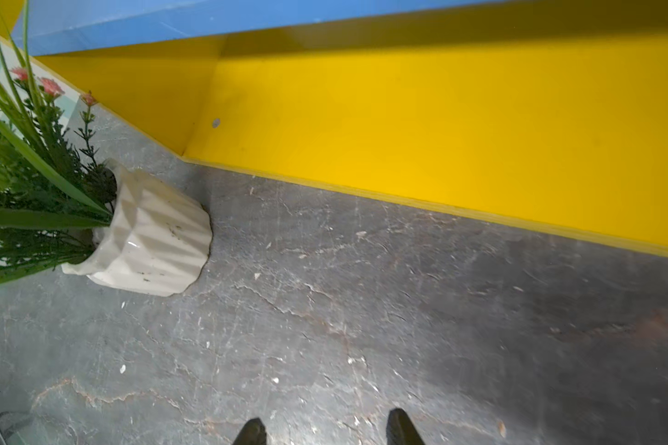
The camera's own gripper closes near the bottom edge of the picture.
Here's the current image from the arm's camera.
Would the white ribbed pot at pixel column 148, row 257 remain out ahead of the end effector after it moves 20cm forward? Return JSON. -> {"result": false}
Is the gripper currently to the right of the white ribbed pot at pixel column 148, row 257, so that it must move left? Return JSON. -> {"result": true}
